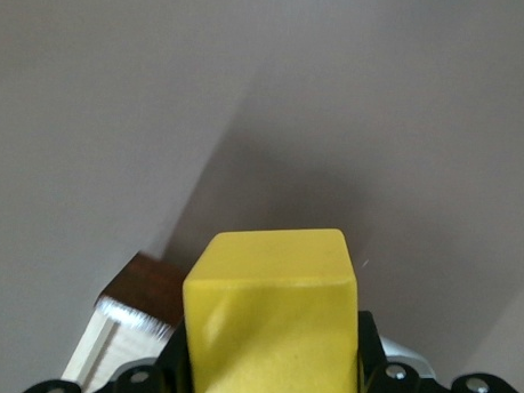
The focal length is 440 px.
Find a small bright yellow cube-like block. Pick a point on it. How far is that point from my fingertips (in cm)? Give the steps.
Where the fingertips would meet: at (278, 331), depth: about 16.4 cm
Small bright yellow cube-like block: at (271, 301), depth: about 12.2 cm
Forward = object depth - fingertip depth = 12.2 - 16.4 = -4.2 cm
Right of the fingertips: about 0.1 cm
Down from the fingertips: about -2.4 cm
Distance = sqrt(forward^2 + right^2 + down^2) = sqrt((-4.2)^2 + 0.1^2 + (-2.4)^2) = 4.8 cm
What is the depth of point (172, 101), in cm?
41.2
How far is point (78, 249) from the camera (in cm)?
44.8
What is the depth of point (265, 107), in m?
0.414
